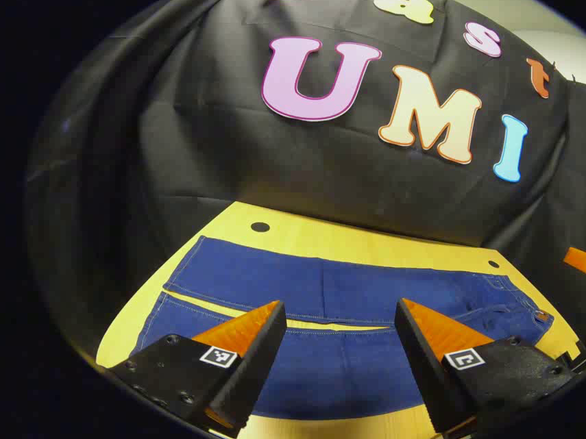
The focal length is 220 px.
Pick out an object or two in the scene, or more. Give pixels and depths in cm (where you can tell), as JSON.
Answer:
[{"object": "bench", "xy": [345, 235], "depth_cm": 58.1}, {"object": "jeans", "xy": [345, 284], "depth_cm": 37.7}, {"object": "waist", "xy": [524, 305]}]

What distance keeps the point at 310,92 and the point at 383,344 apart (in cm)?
66.7

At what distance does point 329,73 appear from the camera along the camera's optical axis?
471 mm

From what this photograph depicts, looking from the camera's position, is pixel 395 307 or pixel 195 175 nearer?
pixel 395 307

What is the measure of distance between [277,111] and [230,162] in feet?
0.842

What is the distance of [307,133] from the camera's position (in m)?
0.585

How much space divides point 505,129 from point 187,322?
96.6 cm

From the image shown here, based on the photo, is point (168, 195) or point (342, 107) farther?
point (168, 195)

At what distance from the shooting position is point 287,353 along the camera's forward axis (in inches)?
9.10

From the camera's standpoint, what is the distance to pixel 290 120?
58.4cm

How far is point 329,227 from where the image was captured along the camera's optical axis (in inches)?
24.55

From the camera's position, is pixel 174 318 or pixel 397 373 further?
pixel 174 318

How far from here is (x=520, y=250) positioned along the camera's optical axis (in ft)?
1.699

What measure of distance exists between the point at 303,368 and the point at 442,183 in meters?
0.644

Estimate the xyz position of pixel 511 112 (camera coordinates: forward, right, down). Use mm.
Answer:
(358, 689, -416)

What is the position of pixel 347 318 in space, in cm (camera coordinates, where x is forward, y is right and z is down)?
(29.7, 7.4, 17.4)

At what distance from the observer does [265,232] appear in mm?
541

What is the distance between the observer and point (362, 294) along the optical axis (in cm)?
35.2
